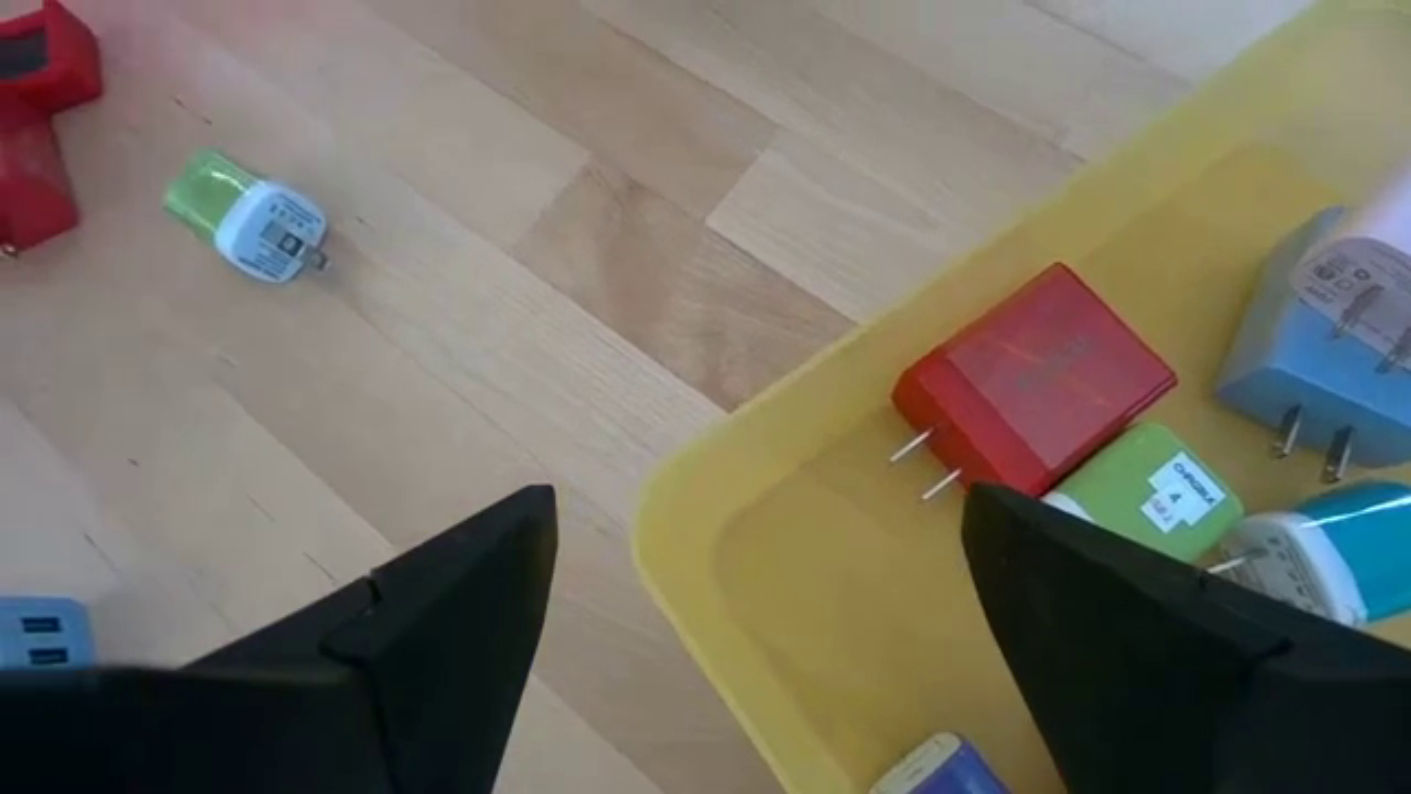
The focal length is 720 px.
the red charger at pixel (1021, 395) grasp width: 59 mm
